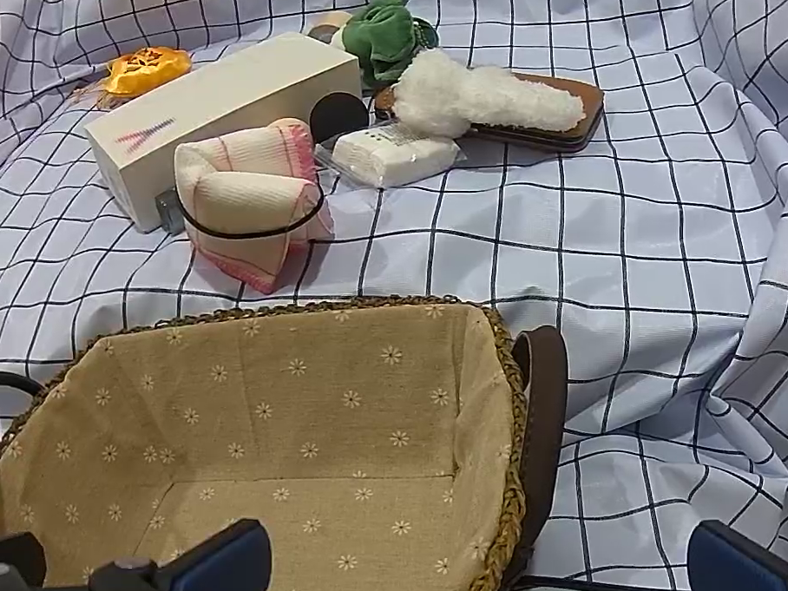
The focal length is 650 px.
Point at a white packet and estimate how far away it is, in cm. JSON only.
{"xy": [396, 156], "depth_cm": 35.3}
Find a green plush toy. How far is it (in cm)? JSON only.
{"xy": [386, 34], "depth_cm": 41.6}
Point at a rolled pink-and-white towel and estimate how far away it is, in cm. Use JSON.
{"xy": [252, 199], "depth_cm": 28.1}
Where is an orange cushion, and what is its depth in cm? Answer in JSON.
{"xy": [144, 67], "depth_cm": 45.1}
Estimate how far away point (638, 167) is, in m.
0.373
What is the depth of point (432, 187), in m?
0.364
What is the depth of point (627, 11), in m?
0.503
